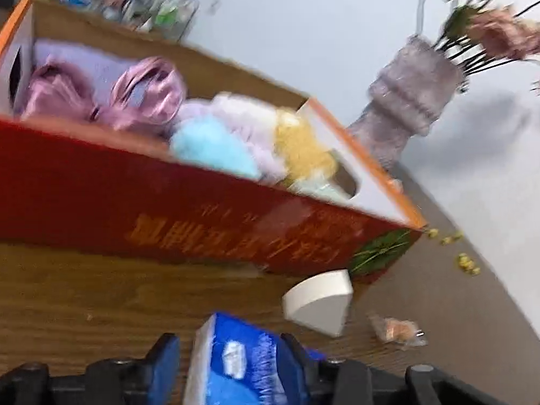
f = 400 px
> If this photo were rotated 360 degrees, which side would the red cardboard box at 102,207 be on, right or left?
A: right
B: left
B
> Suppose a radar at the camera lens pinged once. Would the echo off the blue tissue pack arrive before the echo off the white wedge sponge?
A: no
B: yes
B
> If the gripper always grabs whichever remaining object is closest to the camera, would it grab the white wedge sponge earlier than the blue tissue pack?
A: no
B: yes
A
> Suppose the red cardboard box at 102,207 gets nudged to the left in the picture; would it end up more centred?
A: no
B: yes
A
